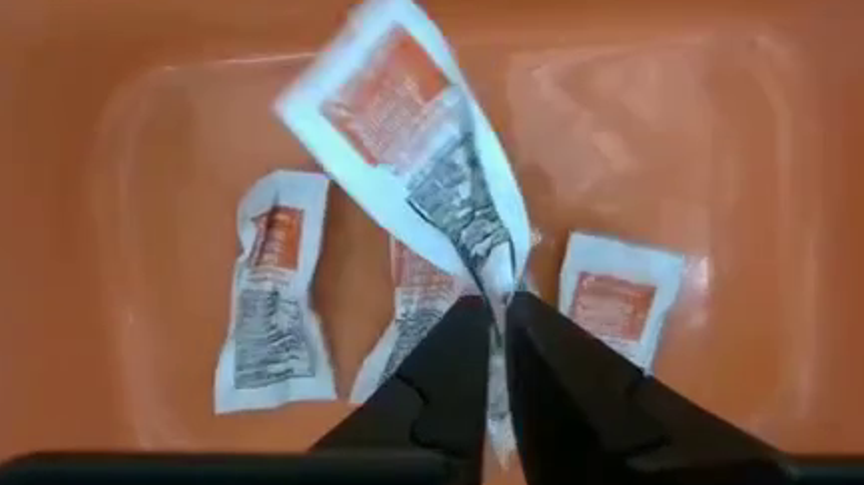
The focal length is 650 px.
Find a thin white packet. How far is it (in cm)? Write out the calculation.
Location: (274, 372)
Opposite edges: (267, 176), (275, 406)
Apparent span = sqrt((275 - 267)**2 + (406 - 176)**2) = 230 px
Actual span ~ 5.9 cm
Depth = focal length * actual span / apparent span = 650 * 5.9 / 230 = 16.7 cm
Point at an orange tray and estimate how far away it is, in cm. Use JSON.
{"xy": [771, 76], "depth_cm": 15.3}
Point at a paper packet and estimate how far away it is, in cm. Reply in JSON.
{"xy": [380, 110], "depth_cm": 10.6}
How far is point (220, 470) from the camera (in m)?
0.034
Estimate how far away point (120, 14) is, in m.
0.128
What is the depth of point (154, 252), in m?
0.165
